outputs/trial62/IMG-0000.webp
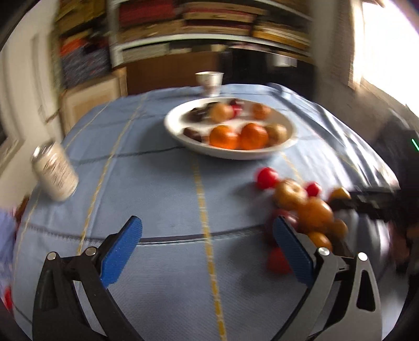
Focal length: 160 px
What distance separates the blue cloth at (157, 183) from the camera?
Close to 21.9 centimetres.
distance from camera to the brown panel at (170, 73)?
That's 110.3 centimetres.
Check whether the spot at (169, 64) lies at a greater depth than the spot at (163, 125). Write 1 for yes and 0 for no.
1
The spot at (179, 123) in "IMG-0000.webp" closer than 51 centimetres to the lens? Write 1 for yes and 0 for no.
1
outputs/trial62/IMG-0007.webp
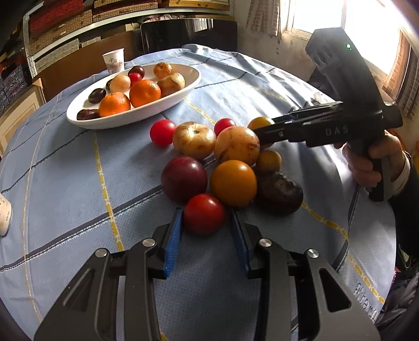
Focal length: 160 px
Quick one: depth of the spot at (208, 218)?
It's about 10.5 centimetres away.
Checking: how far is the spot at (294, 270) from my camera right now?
About 6.0 centimetres from the camera.
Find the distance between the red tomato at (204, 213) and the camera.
The camera is 10.5 centimetres from the red tomato at (204, 213).
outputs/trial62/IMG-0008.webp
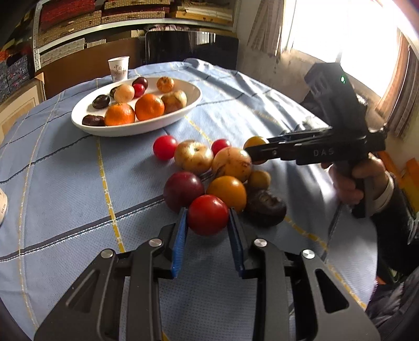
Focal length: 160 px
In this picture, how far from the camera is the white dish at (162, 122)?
I'd estimate 20.9 centimetres.
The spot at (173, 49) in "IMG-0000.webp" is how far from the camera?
Looks like 104.9 centimetres.
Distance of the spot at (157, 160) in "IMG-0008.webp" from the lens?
Close to 19.9 centimetres.
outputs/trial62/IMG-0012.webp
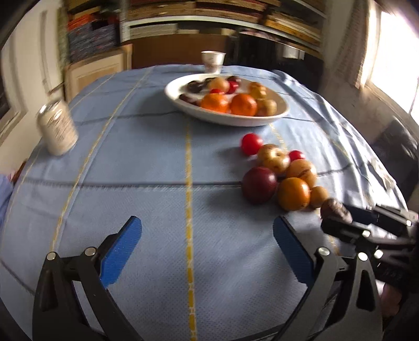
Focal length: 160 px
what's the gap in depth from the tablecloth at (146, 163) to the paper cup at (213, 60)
Roughly 25.3 centimetres farther from the camera.
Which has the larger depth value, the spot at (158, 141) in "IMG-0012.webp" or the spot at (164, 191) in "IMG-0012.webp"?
The spot at (158, 141) in "IMG-0012.webp" is farther.
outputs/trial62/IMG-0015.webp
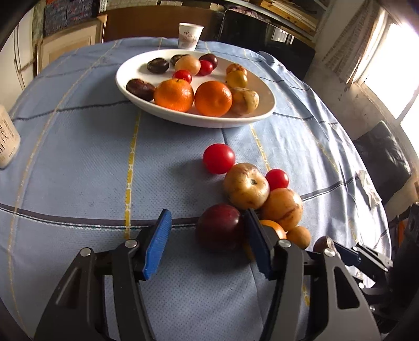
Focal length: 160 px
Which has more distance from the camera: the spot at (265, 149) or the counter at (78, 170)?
The spot at (265, 149) lies farther out.
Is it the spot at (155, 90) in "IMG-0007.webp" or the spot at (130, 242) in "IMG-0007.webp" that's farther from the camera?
The more distant is the spot at (155, 90) in "IMG-0007.webp".
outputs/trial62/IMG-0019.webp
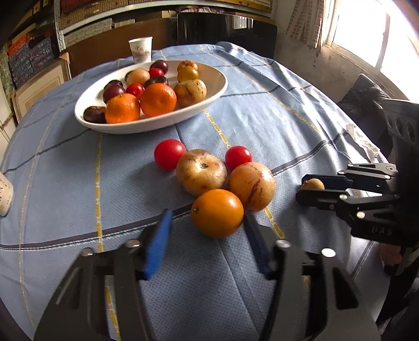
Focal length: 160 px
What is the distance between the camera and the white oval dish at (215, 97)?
The camera is 18.4 centimetres from the white oval dish at (215, 97).
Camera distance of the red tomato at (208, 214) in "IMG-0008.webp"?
10.5 centimetres, roughly.
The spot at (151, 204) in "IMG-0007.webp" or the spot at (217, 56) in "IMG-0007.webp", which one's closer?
The spot at (151, 204) in "IMG-0007.webp", I think.
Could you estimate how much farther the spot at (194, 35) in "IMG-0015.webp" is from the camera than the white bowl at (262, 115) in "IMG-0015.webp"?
Roughly 15.4 centimetres farther from the camera.
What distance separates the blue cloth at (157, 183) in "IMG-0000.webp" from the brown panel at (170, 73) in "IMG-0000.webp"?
I'd say 122.7 centimetres.
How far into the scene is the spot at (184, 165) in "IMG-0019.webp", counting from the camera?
Around 13.3 centimetres.
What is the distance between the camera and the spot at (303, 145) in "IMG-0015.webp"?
The spot at (303, 145) in "IMG-0015.webp" sits about 24.3 centimetres away.
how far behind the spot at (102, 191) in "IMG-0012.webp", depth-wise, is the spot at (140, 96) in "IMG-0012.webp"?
Around 17.6 centimetres deeper.
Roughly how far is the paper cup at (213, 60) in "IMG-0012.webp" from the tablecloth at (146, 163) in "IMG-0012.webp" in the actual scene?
Roughly 45.6 centimetres in a straight line.
